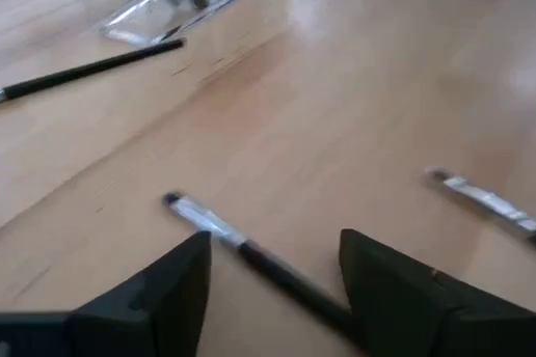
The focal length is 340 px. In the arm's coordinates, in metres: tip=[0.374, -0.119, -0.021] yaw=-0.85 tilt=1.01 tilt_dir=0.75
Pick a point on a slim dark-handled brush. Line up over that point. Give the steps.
Slim dark-handled brush: at (255, 254)
Spot straight below the gripper: (277, 249)
Error right in the picture ≈ -0.008 m
Error up in the picture ≈ -0.001 m
Picture right, in the arm's axes = (cos(yaw), sin(yaw)) = (cos(-0.85), sin(-0.85)) = (0.660, -0.751)
Picture up, in the arm's axes = (-sin(yaw), cos(yaw)) = (0.751, 0.660)
Move = error right * picture right + error up * picture up = -0.008 * (0.660, -0.751) + (-0.001) * (0.751, 0.660) = (-0.006, 0.005) m
Target = tip + move = (0.374, -0.119) + (-0.006, 0.005) = (0.368, -0.114) m
Length of the move = sqrt((-0.006)^2 + 0.005^2) = 0.008 m
Already lined up (within 0.02 m)? 0.008 < 0.02, so yes
